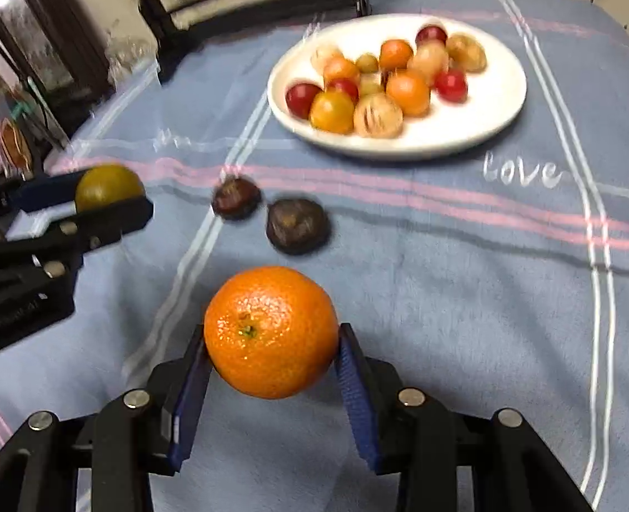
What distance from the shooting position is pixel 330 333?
108 millimetres

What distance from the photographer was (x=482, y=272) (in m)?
0.201

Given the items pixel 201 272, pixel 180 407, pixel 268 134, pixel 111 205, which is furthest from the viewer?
pixel 268 134

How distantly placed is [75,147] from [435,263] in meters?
0.547

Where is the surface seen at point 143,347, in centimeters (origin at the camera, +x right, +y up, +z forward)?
(-13.0, -7.2, 23.3)

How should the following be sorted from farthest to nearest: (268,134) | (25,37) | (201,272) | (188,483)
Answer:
(25,37)
(268,134)
(201,272)
(188,483)

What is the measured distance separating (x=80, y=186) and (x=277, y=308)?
0.400 feet

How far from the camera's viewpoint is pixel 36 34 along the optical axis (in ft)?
3.077

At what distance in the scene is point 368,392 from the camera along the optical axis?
0.080 m

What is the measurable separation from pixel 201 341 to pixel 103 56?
5.777ft

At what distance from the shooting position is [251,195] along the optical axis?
0.270 metres

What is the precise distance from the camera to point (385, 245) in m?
0.230

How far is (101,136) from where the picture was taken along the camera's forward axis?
0.430 metres

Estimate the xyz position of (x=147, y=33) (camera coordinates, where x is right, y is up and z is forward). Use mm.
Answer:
(-726, 1011, 1165)

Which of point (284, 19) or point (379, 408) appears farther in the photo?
point (284, 19)

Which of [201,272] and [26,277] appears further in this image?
[201,272]

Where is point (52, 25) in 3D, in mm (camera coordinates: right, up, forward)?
(-1113, 1019, 898)

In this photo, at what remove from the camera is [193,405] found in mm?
80

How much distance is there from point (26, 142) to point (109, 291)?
1.907 metres

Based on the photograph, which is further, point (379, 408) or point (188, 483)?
point (188, 483)

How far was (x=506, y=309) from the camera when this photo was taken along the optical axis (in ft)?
0.608

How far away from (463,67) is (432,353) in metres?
0.282

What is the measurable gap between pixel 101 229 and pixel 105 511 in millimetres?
116
